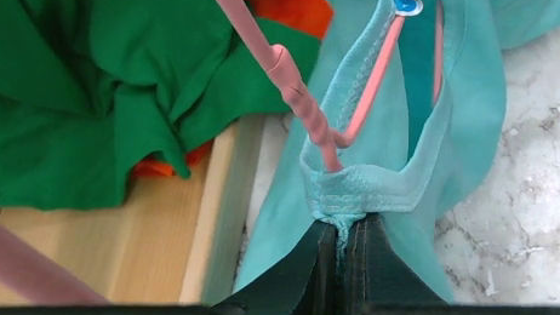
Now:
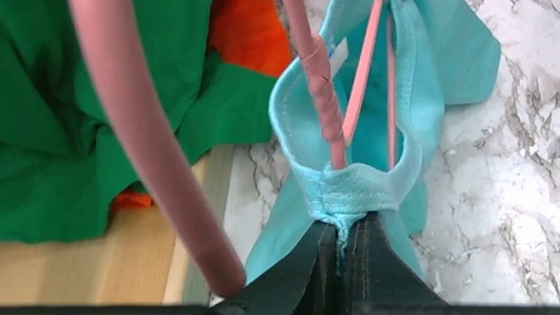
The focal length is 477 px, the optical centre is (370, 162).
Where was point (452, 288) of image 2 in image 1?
[507, 292]
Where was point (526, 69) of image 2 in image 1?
out of view
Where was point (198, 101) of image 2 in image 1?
[226, 60]
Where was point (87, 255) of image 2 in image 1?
[104, 225]
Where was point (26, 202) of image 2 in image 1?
[39, 165]
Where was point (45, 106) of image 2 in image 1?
[56, 59]
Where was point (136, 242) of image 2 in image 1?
[156, 215]
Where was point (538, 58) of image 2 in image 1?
out of view
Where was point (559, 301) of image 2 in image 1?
out of view
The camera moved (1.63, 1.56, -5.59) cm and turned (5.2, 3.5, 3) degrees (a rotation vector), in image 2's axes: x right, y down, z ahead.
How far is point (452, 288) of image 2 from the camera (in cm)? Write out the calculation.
Match in image 1: (507, 292)
Lens distortion: small
Corrected for the turn = (507, 292) rotated by (-5.2, -3.5, -3) degrees = (487, 330)
Disparity in y = 330 - 288 = 42 px
Pixels from centre = 330 - 162 = 168 px
Depth = (focal length * move down - pixels from centre * move ahead) / disparity = (477 * 1.56 - 168 * (-5.59)) / 42 = (744.12 - (-939.12)) / 42 = 1683.24 / 42 = 40.1 cm
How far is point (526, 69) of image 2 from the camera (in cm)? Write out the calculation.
Match in image 1: out of view, so can't triangulate
Estimated depth ~ 50.3 cm
